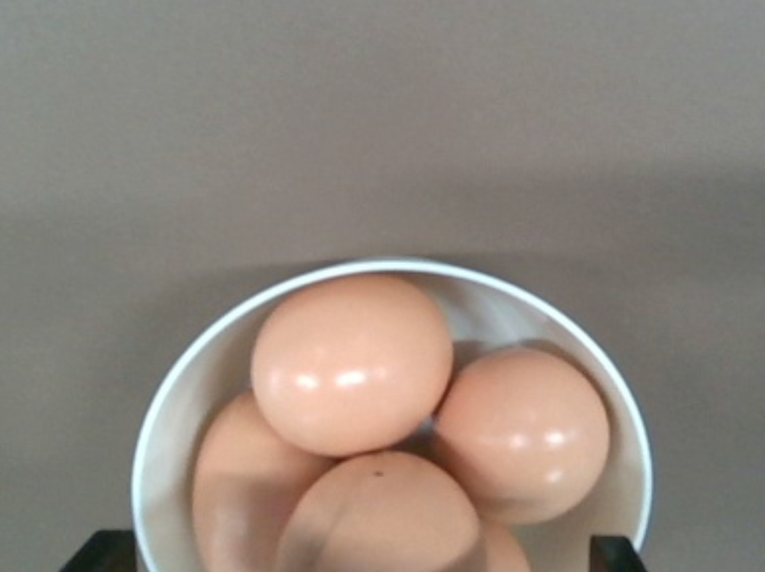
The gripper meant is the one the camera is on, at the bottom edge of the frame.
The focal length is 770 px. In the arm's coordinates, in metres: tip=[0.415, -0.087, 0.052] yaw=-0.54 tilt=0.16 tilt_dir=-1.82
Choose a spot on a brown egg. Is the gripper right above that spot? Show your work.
Brown egg: at (523, 422)
Spot straight below the gripper: (369, 551)
Gap right in the image ≈ 0.035 m
Gap up in the image ≈ 0.023 m
Image right, in the arm's axes = (cos(yaw), sin(yaw)) = (cos(-0.54), sin(-0.54)) = (0.858, -0.514)
Image up, in the arm's axes = (-sin(yaw), cos(yaw)) = (0.514, 0.858)
Move = gap right × image right + gap up × image up = 0.035 × (0.858, -0.514) + 0.023 × (0.514, 0.858) = (0.042, 0.002) m
Goal = tip + move = (0.415, -0.087) + (0.042, 0.002) = (0.457, -0.085) m
Length of the move = √(0.042² + 0.002²) = 0.042 m
Lined up (within 0.02 m)? 0.042 ≥ 0.02, so no
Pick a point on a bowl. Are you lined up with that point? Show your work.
Bowl: at (491, 312)
Spot straight below the gripper: (369, 551)
Gap right in the image ≈ 0.031 m
Gap up in the image ≈ 0.040 m
Image right, in the arm's axes = (cos(yaw), sin(yaw)) = (cos(-0.54), sin(-0.54)) = (0.858, -0.514)
Image up, in the arm's axes = (-sin(yaw), cos(yaw)) = (0.514, 0.858)
Move = gap right × image right + gap up × image up = 0.031 × (0.858, -0.514) + 0.040 × (0.514, 0.858) = (0.047, 0.018) m
Goal = tip + move = (0.415, -0.087) + (0.047, 0.018) = (0.462, -0.069) m
Length of the move = √(0.047² + 0.018²) = 0.050 m
Lined up (within 0.02 m)? 0.050 ≥ 0.02, so no
